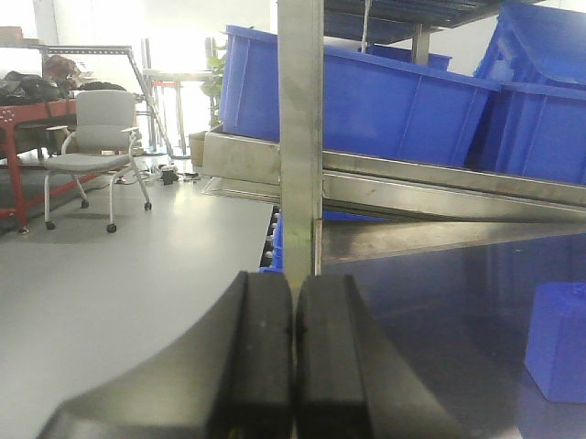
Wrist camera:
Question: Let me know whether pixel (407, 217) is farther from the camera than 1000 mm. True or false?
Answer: False.

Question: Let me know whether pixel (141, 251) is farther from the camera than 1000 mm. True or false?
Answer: True.

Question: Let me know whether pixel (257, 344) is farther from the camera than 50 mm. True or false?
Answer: True.

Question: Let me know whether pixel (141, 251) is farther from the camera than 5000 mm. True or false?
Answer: False.

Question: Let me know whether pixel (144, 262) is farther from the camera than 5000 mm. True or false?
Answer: False.

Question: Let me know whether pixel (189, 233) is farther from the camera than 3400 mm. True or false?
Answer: False.

